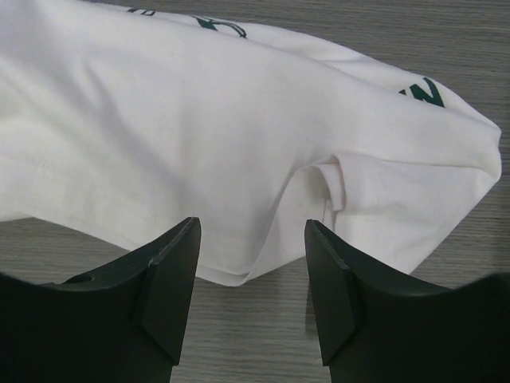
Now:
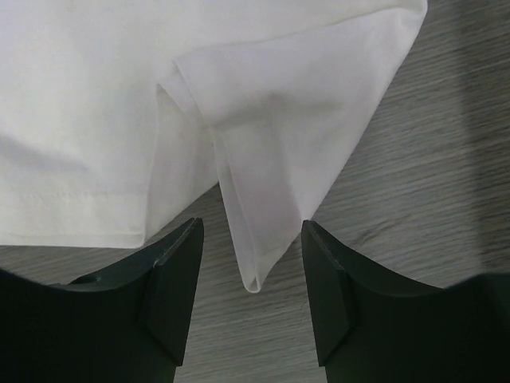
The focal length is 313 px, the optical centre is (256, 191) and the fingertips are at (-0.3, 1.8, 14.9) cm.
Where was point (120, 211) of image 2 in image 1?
[224, 249]
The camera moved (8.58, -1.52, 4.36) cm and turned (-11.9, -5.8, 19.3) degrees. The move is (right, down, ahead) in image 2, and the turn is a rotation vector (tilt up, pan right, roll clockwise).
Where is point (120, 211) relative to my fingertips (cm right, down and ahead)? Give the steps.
Same point in image 1: (224, 249)
Lens distortion: small
Without the rotation = (224, 249) rotated by (11.9, 5.8, -19.3) degrees = (265, 186)
Shift in x = 265 − 120 = 145 px
Pixels from centre = 265 − 256 = 9 px
Depth = (focal length × move right − pixels from centre × move ahead) ÷ shift = (313 × 8.58 − 9 × 4.36) ÷ 145 = (2685.54 − 39.24) ÷ 145 = 2646.3 ÷ 145 = 18.3 cm
Right of the camera = (x − centre x) × depth ÷ focal length = (120 − 256) × 18.3 ÷ 313 = -8.0 cm
Down from the camera = (y − centre y) × depth ÷ focal length = (211 − 191) × 18.3 ÷ 313 = 1.2 cm
Offset = (right, down, depth) − fingertips = (-8.0, 1.2, 18.3) − (-0.3, 1.8, 14.9) = (-7.7, -0.6, 3.4) cm
Would the fingertips close on that exact spot? no
